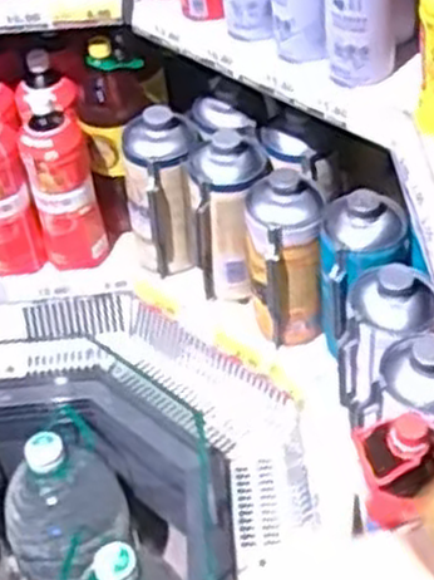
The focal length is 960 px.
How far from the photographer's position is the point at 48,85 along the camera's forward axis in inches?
56.40

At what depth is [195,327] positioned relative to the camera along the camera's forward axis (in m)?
1.48

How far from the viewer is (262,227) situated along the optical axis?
48.65 inches

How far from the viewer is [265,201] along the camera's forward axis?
4.110ft

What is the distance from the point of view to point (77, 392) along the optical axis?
1493 mm

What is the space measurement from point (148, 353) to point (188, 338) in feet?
0.26

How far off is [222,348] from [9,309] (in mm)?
352

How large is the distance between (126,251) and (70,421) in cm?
26.7

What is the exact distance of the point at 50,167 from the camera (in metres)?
1.37

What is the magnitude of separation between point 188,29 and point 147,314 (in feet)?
1.57

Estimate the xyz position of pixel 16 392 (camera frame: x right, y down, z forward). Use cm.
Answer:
(-29.8, 15.0, 148.6)

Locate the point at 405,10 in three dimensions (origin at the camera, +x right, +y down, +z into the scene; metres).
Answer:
(0.221, -0.326, 1.089)

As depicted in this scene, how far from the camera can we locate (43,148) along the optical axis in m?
1.35

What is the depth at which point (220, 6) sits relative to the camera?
118.7 cm

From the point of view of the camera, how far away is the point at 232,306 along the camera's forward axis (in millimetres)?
1444

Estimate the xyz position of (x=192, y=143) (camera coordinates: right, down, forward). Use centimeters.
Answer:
(-3.4, -20.5, 133.8)
